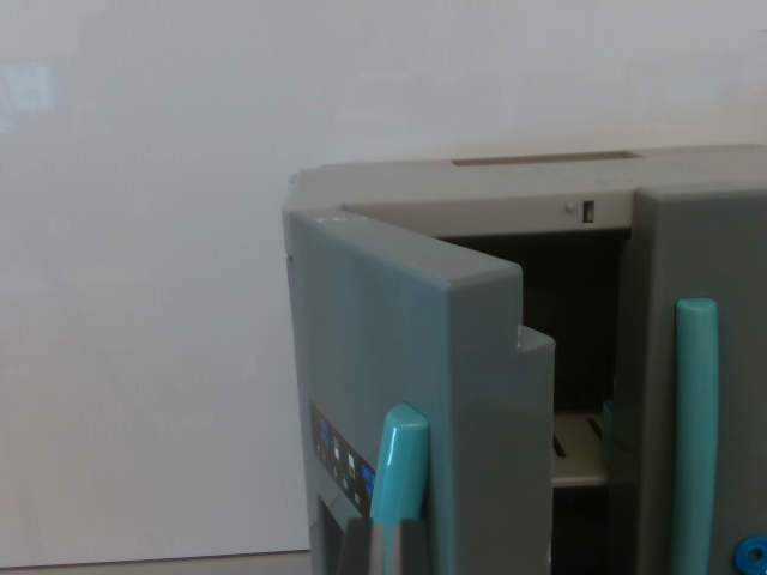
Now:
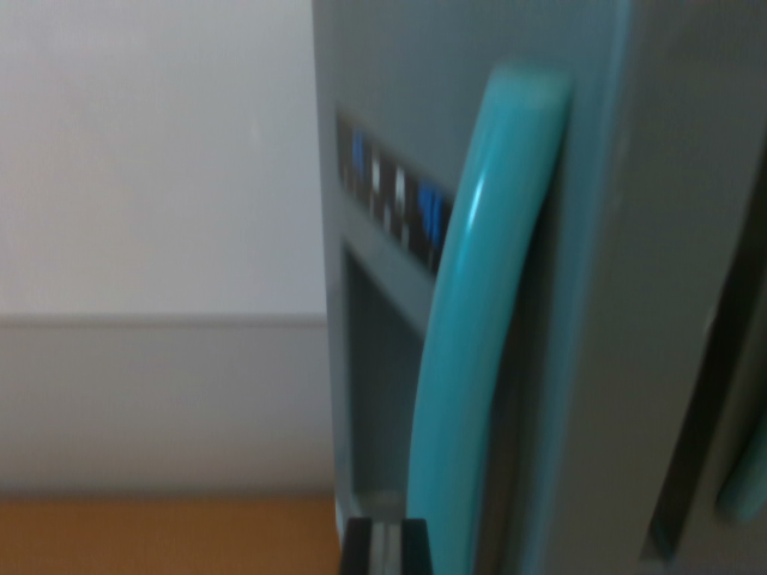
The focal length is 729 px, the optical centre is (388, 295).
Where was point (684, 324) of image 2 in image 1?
[531, 559]
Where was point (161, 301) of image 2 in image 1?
[172, 537]
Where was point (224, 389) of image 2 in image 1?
out of view
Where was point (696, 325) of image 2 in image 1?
[540, 559]
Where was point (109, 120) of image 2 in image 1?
[136, 387]
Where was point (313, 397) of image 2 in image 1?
out of view
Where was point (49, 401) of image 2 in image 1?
out of view
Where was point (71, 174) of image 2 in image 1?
[102, 432]
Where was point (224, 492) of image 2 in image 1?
out of view
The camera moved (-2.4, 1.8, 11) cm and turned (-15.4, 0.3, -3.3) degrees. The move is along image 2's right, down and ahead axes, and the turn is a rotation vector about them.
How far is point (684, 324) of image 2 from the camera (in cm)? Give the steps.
In image 1: (531, 559)
Lens distortion: small
Corrected for the turn = (531, 559) rotated by (15.4, -0.3, 3.3) degrees = (510, 359)
Shift in x = 510 − 684 = -174 px
Pixels from centre = 510 − 388 = 122 px
Depth = (focal length × move right − pixels from centre × move ahead) ÷ shift = (729 × (-2.4) − 122 × 11) ÷ (-174) = (-1749.6 − 1342) ÷ (-174) = -3091.6 ÷ (-174) = 17.8 cm
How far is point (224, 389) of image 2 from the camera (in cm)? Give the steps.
In image 1: out of view, so can't triangulate
Depth ≈ 61.8 cm
